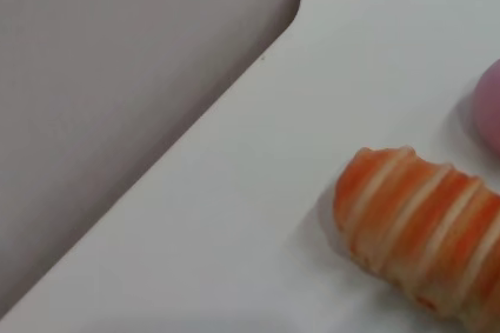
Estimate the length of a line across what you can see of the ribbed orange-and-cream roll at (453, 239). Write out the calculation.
True size ≈ 6.1 cm
Edges: (419, 303), (484, 185)
Size in the image = √((484 − 419)² + (303 − 185)²) = 135 px
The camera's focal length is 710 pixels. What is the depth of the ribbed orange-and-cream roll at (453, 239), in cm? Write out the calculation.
Depth = focal length × true size / size in the image = 710 × 6.1 / 135 = 32.1 cm
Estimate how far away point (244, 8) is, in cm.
42.7
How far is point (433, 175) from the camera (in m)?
0.33
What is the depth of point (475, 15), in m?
0.42
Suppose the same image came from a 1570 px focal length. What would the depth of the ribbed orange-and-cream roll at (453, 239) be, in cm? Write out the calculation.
Depth = focal length × true size / size in the image = 1570 × 6.1 / 135 = 70.9 cm
